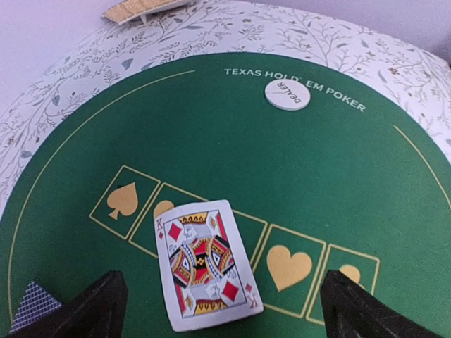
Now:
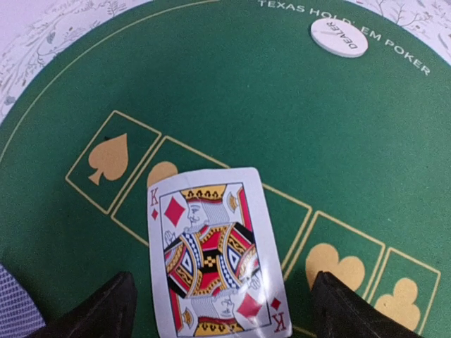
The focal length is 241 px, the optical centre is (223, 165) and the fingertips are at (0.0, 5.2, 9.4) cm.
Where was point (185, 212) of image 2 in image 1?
[182, 231]
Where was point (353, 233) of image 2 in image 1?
[299, 236]
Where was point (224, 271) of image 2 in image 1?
[210, 267]
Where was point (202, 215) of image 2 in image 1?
[193, 232]
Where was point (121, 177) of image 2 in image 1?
[134, 213]
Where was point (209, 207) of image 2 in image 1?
[197, 226]
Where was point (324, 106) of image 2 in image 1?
[275, 151]
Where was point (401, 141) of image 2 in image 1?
[336, 169]
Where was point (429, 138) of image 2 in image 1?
[360, 162]
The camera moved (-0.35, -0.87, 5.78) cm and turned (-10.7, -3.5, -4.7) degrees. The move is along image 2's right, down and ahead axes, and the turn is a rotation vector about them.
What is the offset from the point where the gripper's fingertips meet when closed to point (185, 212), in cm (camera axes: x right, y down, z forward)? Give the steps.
Match in image 1: (182, 231)
Lens distortion: too large to triangulate
Estimated depth ≈ 10.7 cm
Right of the camera = (x - centre x) * depth / focal length = (185 - 223) * 10.7 / 241 = -1.7 cm
Down from the camera = (y - centre y) * depth / focal length = (212 - 165) * 10.7 / 241 = 2.1 cm
From the fingertips = (right, down, depth) - fingertips = (-1.7, 2.1, 10.7) - (0.0, 5.2, 9.4) = (-1.7, -3.1, 1.3) cm
Would closing now pinch that exact spot? no
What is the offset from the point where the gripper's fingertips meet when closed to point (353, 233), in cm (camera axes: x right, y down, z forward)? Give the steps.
Match in image 1: (299, 236)
Lens distortion: too large to triangulate
Estimated depth ≈ 10.2 cm
Right of the camera ≈ 6.3 cm
Down from the camera ≈ 3.3 cm
From the fingertips = (right, down, depth) - fingertips = (6.3, 3.3, 10.2) - (0.0, 5.2, 9.4) = (6.3, -1.9, 0.8) cm
Would closing now pinch that exact spot? no
